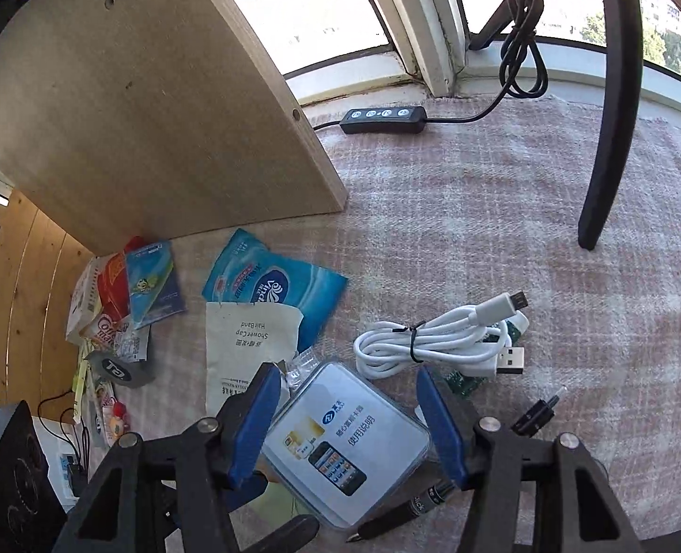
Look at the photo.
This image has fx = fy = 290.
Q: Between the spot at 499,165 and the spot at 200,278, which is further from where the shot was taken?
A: spot at 200,278
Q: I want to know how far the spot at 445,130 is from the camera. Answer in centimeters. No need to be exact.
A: 18
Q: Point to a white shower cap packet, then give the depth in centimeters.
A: 248,346, 17 cm
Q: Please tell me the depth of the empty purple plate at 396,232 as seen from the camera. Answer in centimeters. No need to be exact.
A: Not in this picture.
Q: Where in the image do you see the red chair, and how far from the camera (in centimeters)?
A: Can't see any red chair.
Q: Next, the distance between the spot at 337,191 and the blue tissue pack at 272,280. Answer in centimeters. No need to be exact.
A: 7
